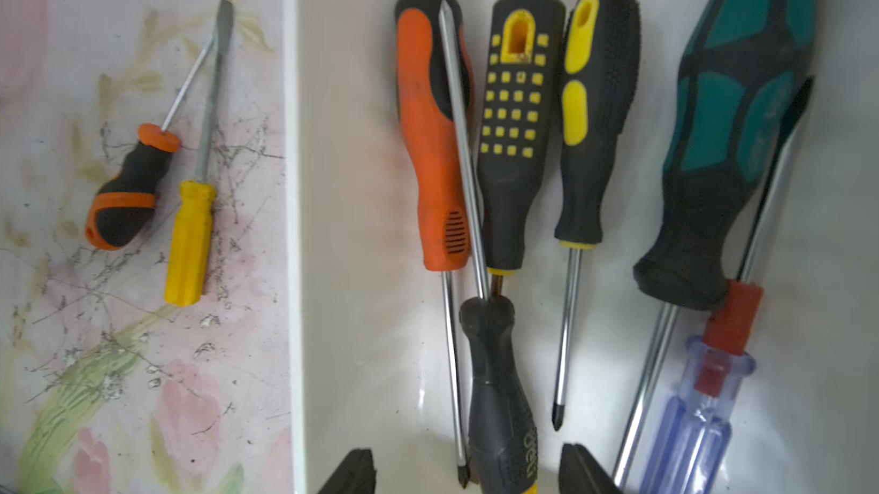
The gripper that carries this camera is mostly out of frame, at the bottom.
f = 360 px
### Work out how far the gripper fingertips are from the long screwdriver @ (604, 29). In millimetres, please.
Around 130 millimeters.

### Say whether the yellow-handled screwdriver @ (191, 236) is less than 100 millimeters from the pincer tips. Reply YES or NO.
NO.

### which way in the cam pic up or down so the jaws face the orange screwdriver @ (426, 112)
Up.

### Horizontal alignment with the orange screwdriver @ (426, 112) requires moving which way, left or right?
Left.

